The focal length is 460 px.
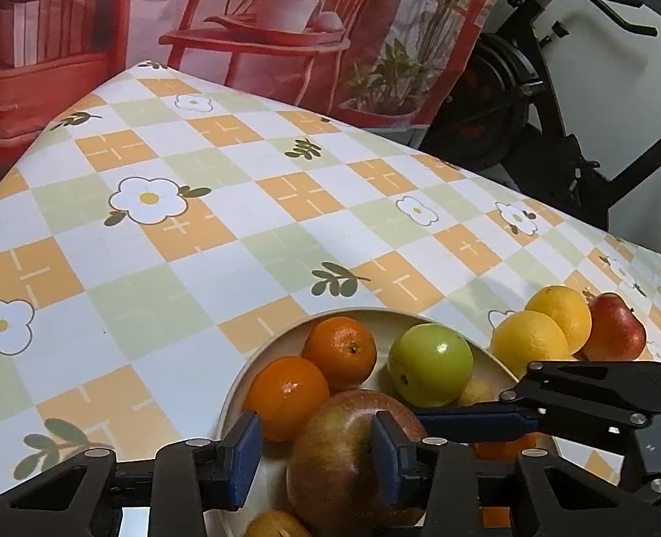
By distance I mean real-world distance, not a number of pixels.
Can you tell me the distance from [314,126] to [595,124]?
1299 millimetres

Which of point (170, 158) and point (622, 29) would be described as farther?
point (622, 29)

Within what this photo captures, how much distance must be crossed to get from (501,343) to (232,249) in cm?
18.2

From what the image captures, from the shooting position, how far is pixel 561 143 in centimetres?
122.6

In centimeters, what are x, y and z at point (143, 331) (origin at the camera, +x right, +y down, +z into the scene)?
(-9.9, 3.2, 22.8)

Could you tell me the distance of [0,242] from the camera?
0.231 m

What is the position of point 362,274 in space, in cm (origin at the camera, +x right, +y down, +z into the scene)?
(2.2, 0.4, 32.2)

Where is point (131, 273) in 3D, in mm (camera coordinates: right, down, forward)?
(-116, 1, 252)

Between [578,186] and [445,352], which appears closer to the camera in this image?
[445,352]

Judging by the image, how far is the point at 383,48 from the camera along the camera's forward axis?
1.020m

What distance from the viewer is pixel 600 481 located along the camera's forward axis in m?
0.072

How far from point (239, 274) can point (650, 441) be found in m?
0.240

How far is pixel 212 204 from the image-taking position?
1.054ft

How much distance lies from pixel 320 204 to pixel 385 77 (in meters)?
0.871

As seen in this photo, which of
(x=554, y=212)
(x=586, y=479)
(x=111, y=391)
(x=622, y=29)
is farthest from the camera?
(x=622, y=29)

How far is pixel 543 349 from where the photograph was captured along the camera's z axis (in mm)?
255

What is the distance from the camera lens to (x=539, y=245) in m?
0.466

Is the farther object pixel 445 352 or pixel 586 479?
pixel 445 352

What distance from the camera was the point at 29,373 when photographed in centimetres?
18.5

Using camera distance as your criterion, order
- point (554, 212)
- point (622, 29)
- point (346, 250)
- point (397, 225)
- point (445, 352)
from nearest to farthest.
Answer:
point (445, 352)
point (346, 250)
point (397, 225)
point (554, 212)
point (622, 29)

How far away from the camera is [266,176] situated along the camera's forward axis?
1.216 feet

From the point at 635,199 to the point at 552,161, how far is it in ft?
1.215

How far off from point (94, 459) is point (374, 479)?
95mm
